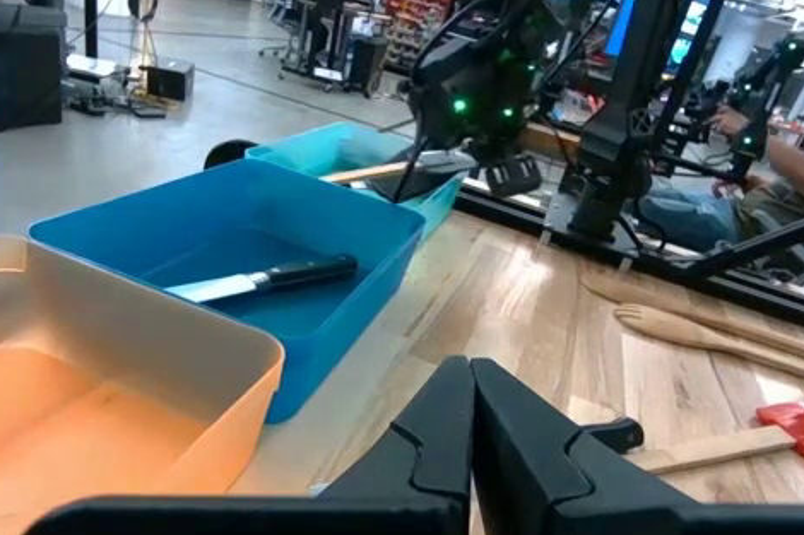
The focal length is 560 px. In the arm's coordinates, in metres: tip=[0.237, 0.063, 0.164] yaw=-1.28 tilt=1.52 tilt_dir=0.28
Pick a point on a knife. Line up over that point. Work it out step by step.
Knife: at (308, 272)
Spot straight below the gripper: below the picture
Offset right in the picture ≈ -0.078 m
Offset up in the picture ≈ 0.350 m
Picture right, in the arm's axes = (cos(yaw), sin(yaw)) = (cos(-1.28), sin(-1.28)) = (0.287, -0.958)
Picture up, in the arm's axes = (-sin(yaw), cos(yaw)) = (0.958, 0.287)
Move = offset right × picture right + offset up × picture up = -0.078 × (0.287, -0.958) + 0.350 × (0.958, 0.287) = (0.313, 0.175) m
Goal = tip + move = (0.237, 0.063) + (0.313, 0.175) = (0.550, 0.238) m
Length of the move = √(0.313² + 0.175²) = 0.359 m
Lined up before moving (within 0.02 m)? 0.359 ≥ 0.02, so no
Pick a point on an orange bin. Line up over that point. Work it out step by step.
Orange bin: at (65, 387)
Spot straight below the gripper: below the picture
Offset right in the picture ≈ -0.177 m
Offset up in the picture ≈ 0.170 m
Picture right, in the arm's axes = (cos(yaw), sin(yaw)) = (cos(-1.28), sin(-1.28)) = (0.287, -0.958)
Picture up, in the arm's axes = (-sin(yaw), cos(yaw)) = (0.958, 0.287)
Move = offset right × picture right + offset up × picture up = -0.177 × (0.287, -0.958) + 0.170 × (0.958, 0.287) = (0.112, 0.218) m
Goal = tip + move = (0.237, 0.063) + (0.112, 0.218) = (0.349, 0.281) m
Length of the move = √(0.112² + 0.218²) = 0.245 m
Lined up before moving (within 0.02 m)? 0.245 ≥ 0.02, so no
